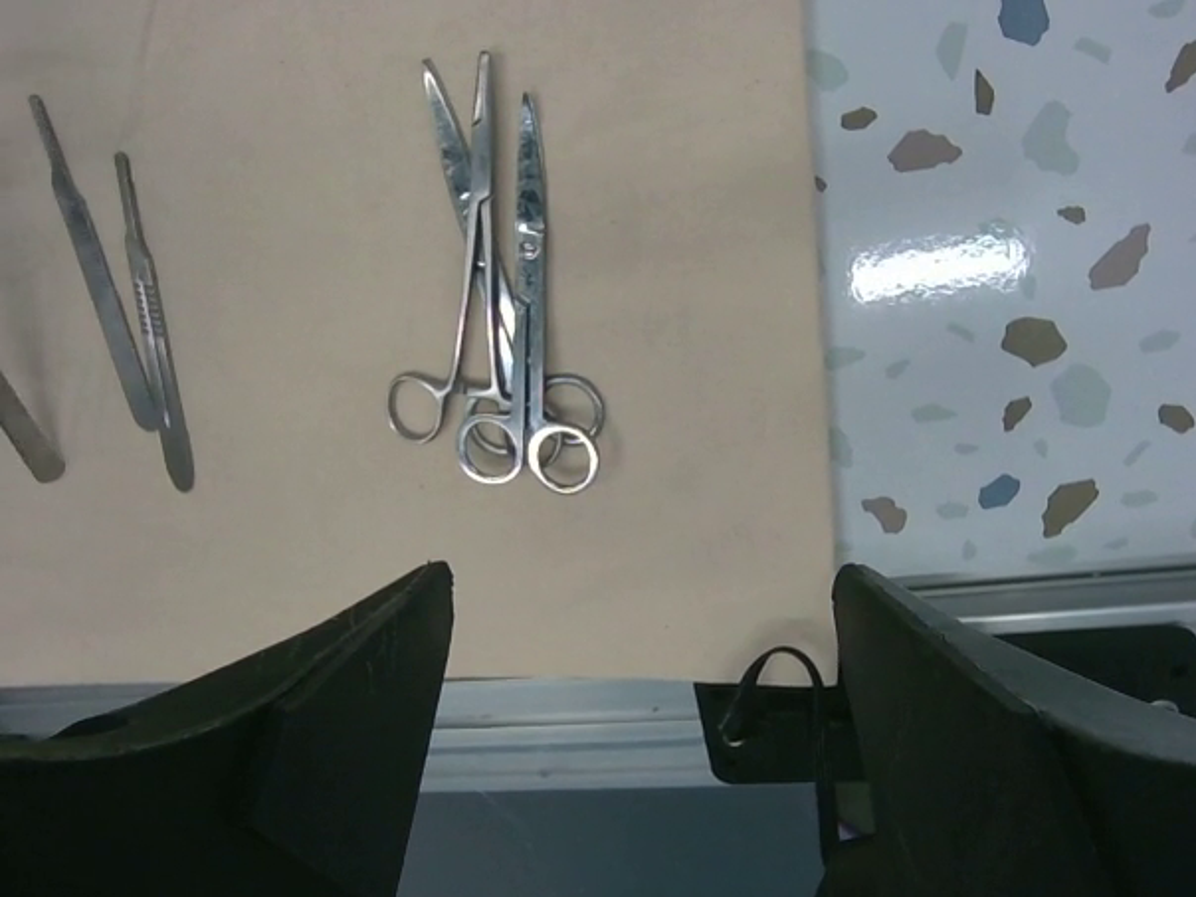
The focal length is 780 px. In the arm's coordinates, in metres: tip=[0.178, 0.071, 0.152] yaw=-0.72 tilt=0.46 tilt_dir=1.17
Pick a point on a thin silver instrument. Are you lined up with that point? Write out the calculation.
Thin silver instrument: pixel (72, 202)
Spot straight below the gripper: (707, 365)
Error right in the image ≈ -0.234 m
Error up in the image ≈ 0.053 m
Image right, in the arm's axes = (cos(yaw), sin(yaw)) = (cos(-0.72), sin(-0.72)) = (0.752, -0.659)
Image up, in the arm's axes = (-sin(yaw), cos(yaw)) = (0.659, 0.752)
Move = error right · image right + error up · image up = -0.234 · (0.752, -0.659) + 0.053 · (0.659, 0.752) = (-0.141, 0.194) m
New position = tip + move = (0.178, 0.071) + (-0.141, 0.194) = (0.037, 0.265) m
Distance to move = √((-0.141)² + 0.194²) = 0.240 m
Lined up (within 0.02 m)? 0.240 ≥ 0.02, so no
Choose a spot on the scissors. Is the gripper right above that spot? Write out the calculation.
Scissors: pixel (468, 167)
Spot straight below the gripper: (707, 365)
Error right in the image ≈ -0.081 m
Error up in the image ≈ 0.066 m
Image right, in the arm's axes = (cos(yaw), sin(yaw)) = (cos(-0.72), sin(-0.72)) = (0.752, -0.659)
Image up, in the arm's axes = (-sin(yaw), cos(yaw)) = (0.659, 0.752)
Move = error right · image right + error up · image up = -0.081 · (0.752, -0.659) + 0.066 · (0.659, 0.752) = (-0.017, 0.103) m
New position = tip + move = (0.178, 0.071) + (-0.017, 0.103) = (0.161, 0.174) m
Distance to move = √((-0.017)² + 0.103²) = 0.104 m
Lined up (within 0.02 m)? 0.104 ≥ 0.02, so no
